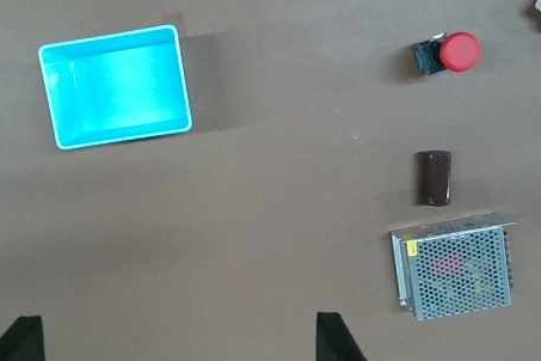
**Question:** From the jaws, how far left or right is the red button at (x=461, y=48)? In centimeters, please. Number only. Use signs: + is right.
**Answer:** 25.5

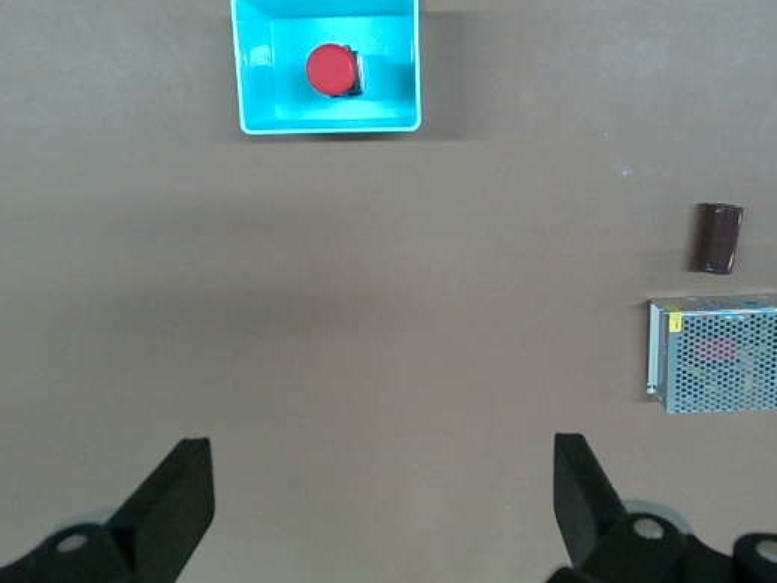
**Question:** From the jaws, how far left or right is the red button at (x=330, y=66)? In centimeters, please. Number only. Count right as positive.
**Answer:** -6.0

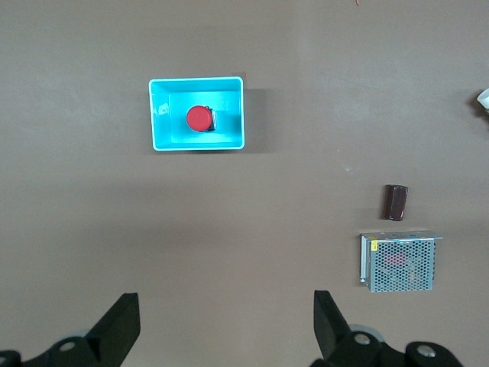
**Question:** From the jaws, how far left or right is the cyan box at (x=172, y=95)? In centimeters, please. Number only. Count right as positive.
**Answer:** -12.1

